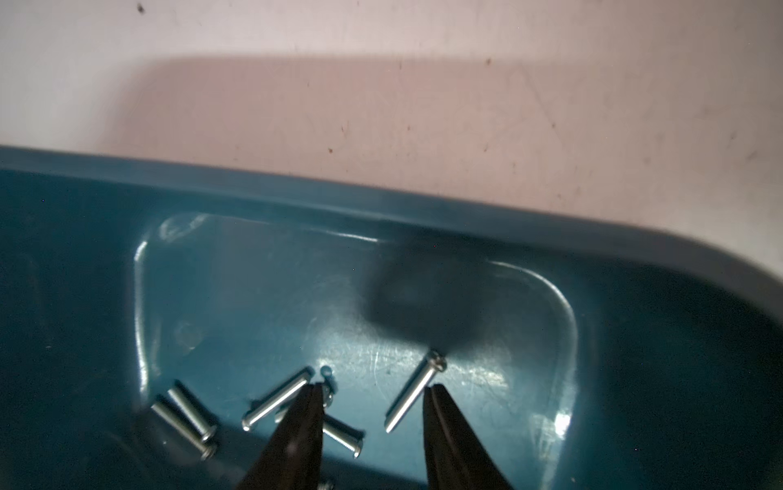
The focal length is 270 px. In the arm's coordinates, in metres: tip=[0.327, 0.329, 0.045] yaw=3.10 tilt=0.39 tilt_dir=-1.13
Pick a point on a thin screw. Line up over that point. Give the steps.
Thin screw: at (433, 364)
Spot straight below the gripper: (394, 354)
Gap right in the image ≈ 0.018 m
Gap up in the image ≈ -0.002 m
Image right, in the arm's axes = (cos(yaw), sin(yaw)) = (cos(3.10), sin(3.10)) = (-0.999, 0.042)
Image up, in the arm's axes = (-sin(yaw), cos(yaw)) = (-0.042, -0.999)
Move = gap right × image right + gap up × image up = 0.018 × (-0.999, 0.042) + (-0.002) × (-0.042, -0.999) = (-0.018, 0.003) m
Goal = tip + move = (0.327, 0.329) + (-0.018, 0.003) = (0.309, 0.332) m
Distance to move = √((-0.018)² + 0.003²) = 0.018 m
Lined up before moving (within 0.02 m)? 0.018 < 0.02, so yes
